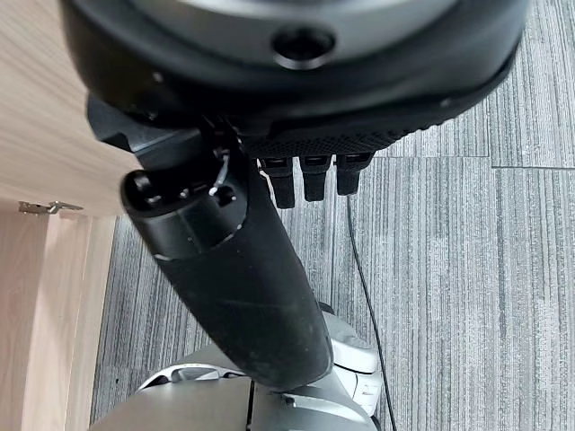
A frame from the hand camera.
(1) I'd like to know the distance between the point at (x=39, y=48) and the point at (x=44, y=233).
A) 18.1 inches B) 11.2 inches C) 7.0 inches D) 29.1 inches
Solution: B
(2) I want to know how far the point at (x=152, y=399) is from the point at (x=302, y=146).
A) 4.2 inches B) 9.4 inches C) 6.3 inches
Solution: C
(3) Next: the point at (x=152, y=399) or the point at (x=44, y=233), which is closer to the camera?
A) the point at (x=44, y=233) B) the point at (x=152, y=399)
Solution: B
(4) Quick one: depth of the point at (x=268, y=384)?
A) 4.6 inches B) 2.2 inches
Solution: A
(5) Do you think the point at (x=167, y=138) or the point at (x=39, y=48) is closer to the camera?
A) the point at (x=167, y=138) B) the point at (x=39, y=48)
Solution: A
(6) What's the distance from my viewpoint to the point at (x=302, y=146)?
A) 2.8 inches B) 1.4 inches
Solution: A
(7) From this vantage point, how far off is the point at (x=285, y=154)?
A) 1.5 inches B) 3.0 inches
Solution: B
